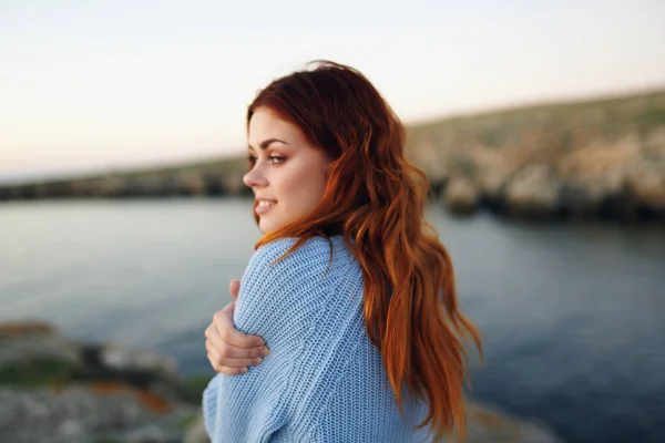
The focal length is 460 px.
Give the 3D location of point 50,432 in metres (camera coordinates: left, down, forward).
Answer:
(3.12, 2.33, 5.07)

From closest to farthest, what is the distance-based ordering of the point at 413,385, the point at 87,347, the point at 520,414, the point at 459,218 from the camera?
the point at 413,385 < the point at 520,414 < the point at 87,347 < the point at 459,218

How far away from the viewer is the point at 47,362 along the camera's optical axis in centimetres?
723

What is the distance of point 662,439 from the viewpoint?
580 centimetres

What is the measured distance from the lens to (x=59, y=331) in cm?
1032

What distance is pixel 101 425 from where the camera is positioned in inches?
211

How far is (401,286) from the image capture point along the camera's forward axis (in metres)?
1.33

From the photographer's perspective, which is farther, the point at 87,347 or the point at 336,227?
the point at 87,347

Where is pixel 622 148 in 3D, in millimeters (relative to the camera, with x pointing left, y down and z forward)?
(-13604, -3407, 21531)

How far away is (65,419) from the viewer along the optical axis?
5375 mm

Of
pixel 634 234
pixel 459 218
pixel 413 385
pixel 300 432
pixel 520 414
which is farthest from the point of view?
pixel 459 218

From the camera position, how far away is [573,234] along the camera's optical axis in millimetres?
16297

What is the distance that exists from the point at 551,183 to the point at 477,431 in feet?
58.5

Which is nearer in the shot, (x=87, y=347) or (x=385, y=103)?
(x=385, y=103)

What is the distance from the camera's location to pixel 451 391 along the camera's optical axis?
4.98ft

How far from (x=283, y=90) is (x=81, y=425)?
5.46m

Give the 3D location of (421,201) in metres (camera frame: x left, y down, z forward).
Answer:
(-0.32, -0.07, 1.66)

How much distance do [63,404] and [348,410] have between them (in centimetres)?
581

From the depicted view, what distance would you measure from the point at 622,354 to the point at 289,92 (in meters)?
8.58

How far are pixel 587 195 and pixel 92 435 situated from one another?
19.8 m

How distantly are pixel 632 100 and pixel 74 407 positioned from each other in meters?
39.3

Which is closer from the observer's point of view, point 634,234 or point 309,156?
point 309,156

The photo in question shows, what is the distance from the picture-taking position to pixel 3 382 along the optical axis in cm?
641
